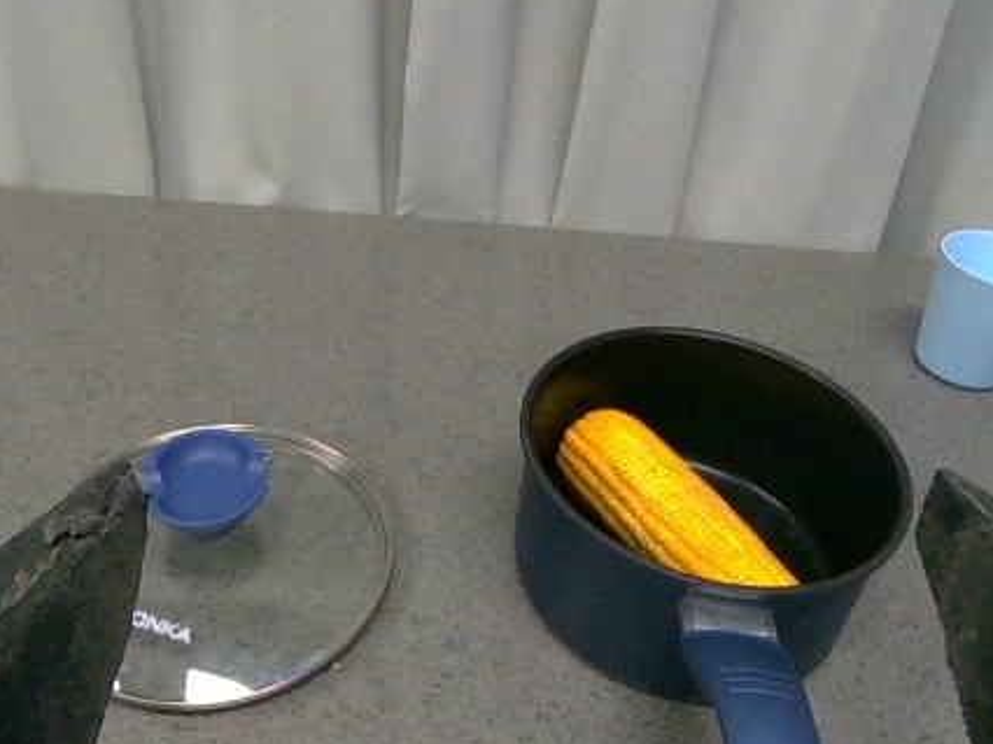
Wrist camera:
**Question:** quick check: the pot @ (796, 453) left or right of the tool tip
**Answer:** right

**Question:** With respect to the gripper, is the corn located on the left or on the right?
**Answer:** right

**Question:** Forward distance along the approach axis, fingertips to the pot?
**Answer:** ~28.7 centimeters

**Question:** To line the tool tip up with the lid @ (257, 593), do you move up or down in the image?
**Answer:** down

**Question:** Does aligning the hand with the lid @ (257, 593) involve moving right?
**Answer:** no

